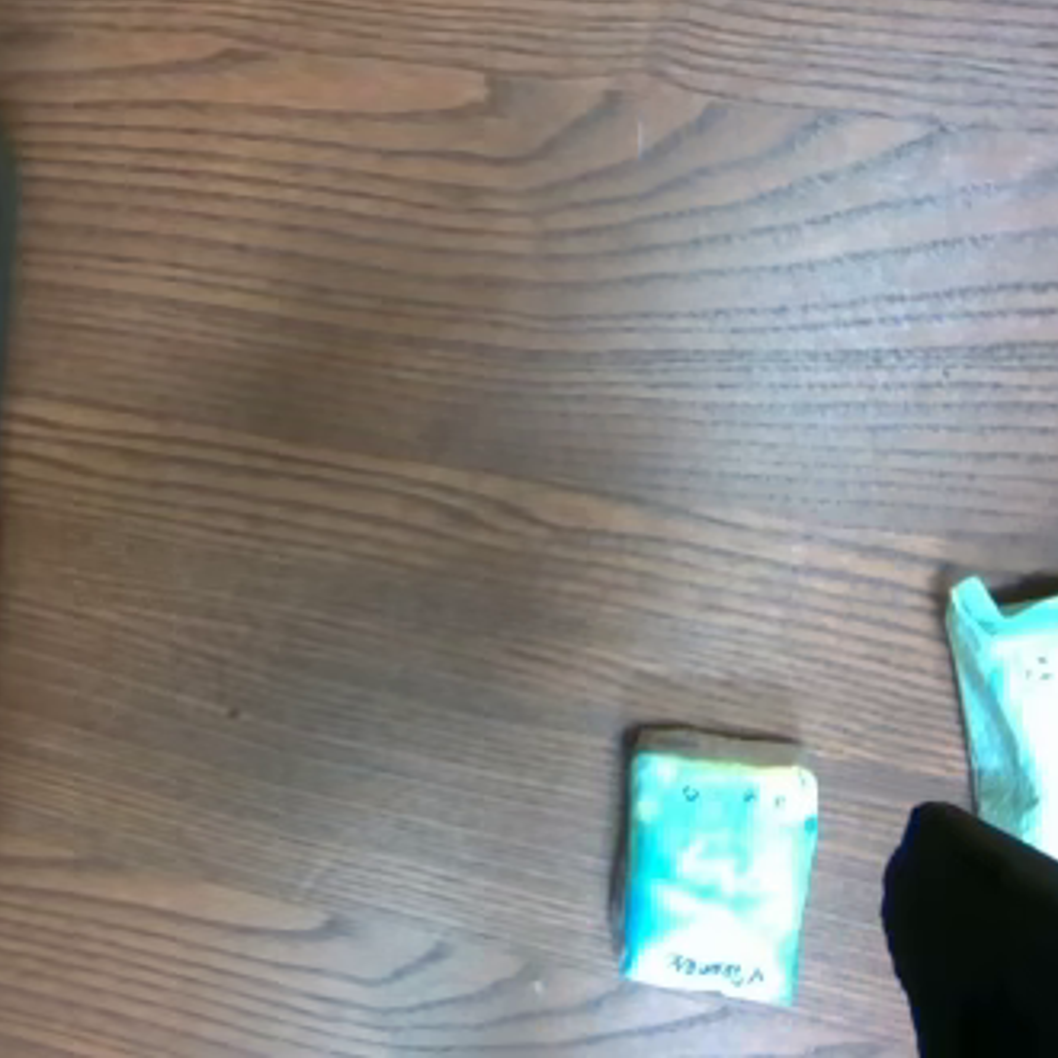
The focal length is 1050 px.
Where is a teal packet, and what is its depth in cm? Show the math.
Position in the image: (719, 851)
Opposite edges: (696, 989), (732, 738)
Apparent size = √((732 - 696)² + (989 - 738)²) = 254 px
Actual size ≈ 7.6 cm
Depth = focal length × actual size / apparent size = 1050 × 7.6 / 254 = 31.4 cm
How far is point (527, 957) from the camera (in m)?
0.35
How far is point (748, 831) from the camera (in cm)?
30.4
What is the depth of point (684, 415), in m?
0.32
